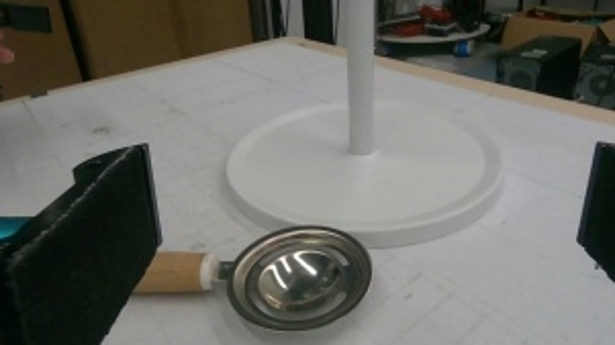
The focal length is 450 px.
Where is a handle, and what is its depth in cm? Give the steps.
Position in the image: (180, 270)
Endpoints: (176, 252), (176, 290)
Span in the image = 290 - 252 = 38 px
True span ≈ 1.9 cm
Distance from the camera = focal length × true span / span in the image = 450 × 1.9 / 38 = 22.5 cm
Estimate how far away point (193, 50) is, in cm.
203.8
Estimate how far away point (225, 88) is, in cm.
54.4
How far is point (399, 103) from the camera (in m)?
0.428
